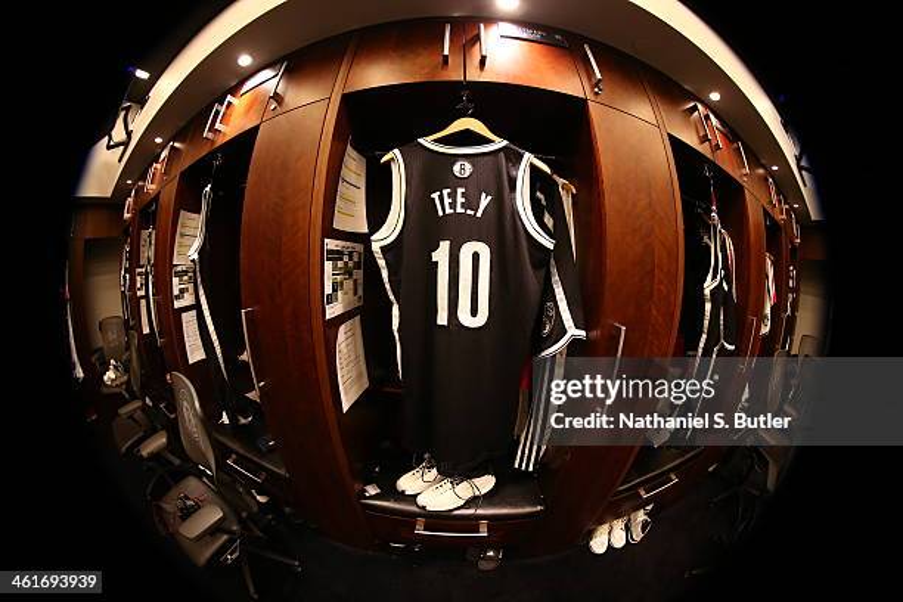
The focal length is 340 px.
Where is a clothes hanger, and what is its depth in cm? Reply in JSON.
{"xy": [472, 129], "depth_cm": 89.2}
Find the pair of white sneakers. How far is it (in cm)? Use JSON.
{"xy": [441, 487], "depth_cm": 84.6}
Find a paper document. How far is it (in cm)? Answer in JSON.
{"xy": [350, 362], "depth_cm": 102.6}
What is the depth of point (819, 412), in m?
0.754
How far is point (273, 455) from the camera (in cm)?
86.0
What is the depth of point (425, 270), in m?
0.870
